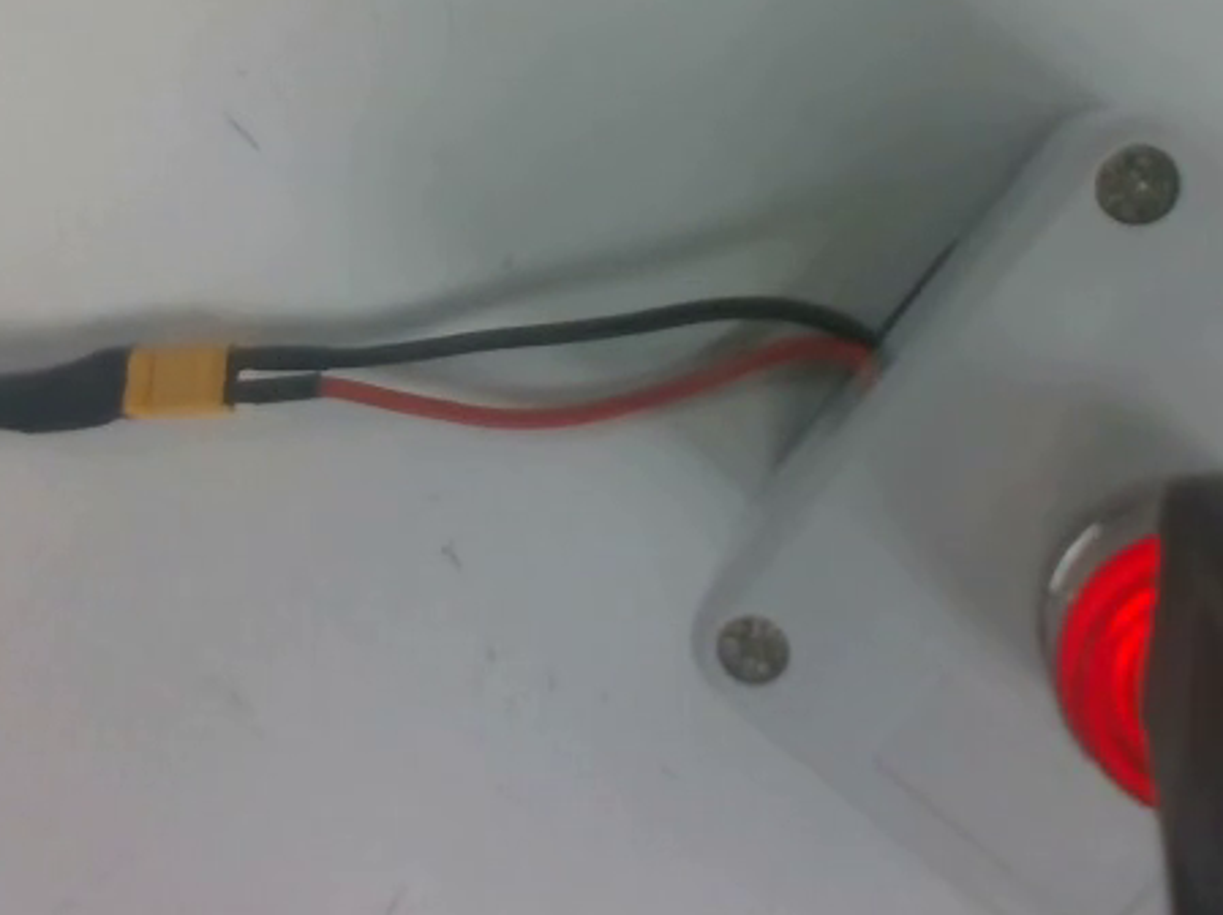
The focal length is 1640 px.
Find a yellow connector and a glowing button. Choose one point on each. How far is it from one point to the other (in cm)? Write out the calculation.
Yellow connector: pixel (181, 388), depth ≈ 24.8 cm
Glowing button: pixel (1101, 668), depth ≈ 14.5 cm
Offset across the image ≈ 11.1 cm
Depth offset = 24.8 - 14.5 = 10.3 cm
Total distance = √(offset across the image² + depth offset²) = √(11.1² + 10.3²) = 15.1 cm
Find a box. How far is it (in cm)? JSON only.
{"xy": [935, 491], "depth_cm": 16.2}
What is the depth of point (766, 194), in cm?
23.3
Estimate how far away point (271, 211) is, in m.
0.25
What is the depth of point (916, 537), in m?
0.16
